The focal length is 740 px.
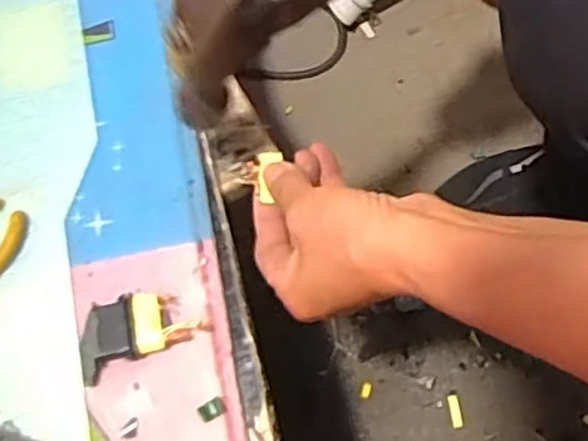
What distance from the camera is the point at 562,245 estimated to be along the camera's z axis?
0.304 metres

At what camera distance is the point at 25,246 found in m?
0.411

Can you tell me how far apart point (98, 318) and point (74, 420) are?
0.051m

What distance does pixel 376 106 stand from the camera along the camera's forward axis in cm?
74.4

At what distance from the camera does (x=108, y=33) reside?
0.457m

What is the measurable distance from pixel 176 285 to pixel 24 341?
0.274ft

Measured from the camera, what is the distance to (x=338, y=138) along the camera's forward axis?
2.439ft

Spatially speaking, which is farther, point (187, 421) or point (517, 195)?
point (517, 195)

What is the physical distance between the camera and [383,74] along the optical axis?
747 millimetres

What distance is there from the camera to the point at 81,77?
0.445 m

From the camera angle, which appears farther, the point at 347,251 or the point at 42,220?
the point at 42,220

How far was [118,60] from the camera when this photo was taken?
0.448m

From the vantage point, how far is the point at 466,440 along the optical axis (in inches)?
24.52

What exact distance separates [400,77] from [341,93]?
6.3 centimetres

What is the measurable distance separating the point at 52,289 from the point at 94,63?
0.140 metres

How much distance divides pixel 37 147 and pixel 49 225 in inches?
1.91

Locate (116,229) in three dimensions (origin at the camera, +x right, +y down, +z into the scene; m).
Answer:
(-0.097, 0.005, 0.410)

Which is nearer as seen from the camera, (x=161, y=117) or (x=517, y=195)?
(x=161, y=117)

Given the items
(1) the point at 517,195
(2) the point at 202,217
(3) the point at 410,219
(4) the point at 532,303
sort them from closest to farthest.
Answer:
(4) the point at 532,303 → (3) the point at 410,219 → (2) the point at 202,217 → (1) the point at 517,195

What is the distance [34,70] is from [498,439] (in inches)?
18.09

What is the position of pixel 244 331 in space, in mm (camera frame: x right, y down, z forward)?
(-26, 59, 396)

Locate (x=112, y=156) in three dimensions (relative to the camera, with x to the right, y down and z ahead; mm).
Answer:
(-103, -37, 425)

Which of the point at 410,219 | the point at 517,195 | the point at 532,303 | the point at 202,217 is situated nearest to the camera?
the point at 532,303
